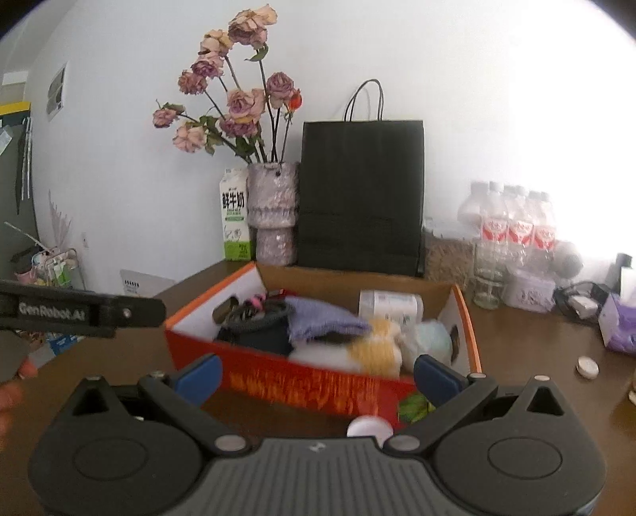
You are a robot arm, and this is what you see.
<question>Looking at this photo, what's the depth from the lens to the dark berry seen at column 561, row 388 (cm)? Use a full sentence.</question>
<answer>I don't see any dark berry in this image.</answer>
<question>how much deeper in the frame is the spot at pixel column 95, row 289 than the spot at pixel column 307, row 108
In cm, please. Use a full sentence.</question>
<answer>Depth-wise, the spot at pixel column 95, row 289 exceeds the spot at pixel column 307, row 108 by 71.8 cm.</answer>
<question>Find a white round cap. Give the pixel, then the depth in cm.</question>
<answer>column 369, row 428, 24.2 cm</answer>
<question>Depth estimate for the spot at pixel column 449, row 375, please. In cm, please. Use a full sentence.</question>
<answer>The spot at pixel column 449, row 375 appears at a camera distance of 10.0 cm.</answer>
